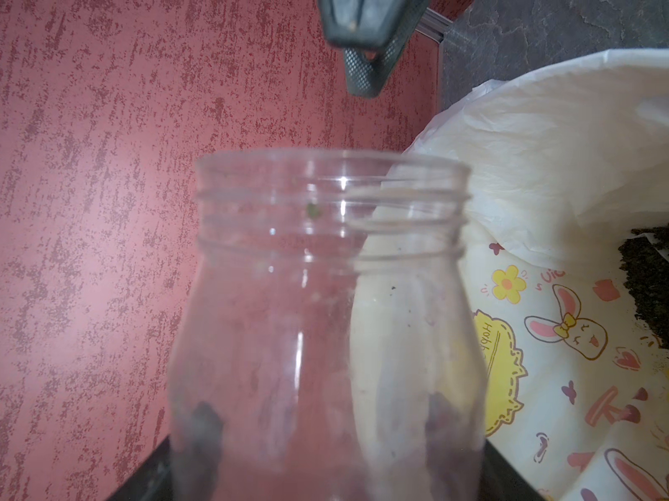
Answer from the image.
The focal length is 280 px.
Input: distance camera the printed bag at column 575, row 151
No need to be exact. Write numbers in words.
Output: Nineteen centimetres
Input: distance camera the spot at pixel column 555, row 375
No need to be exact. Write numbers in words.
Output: Twenty-five centimetres
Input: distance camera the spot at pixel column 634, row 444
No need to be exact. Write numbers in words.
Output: Nineteen centimetres
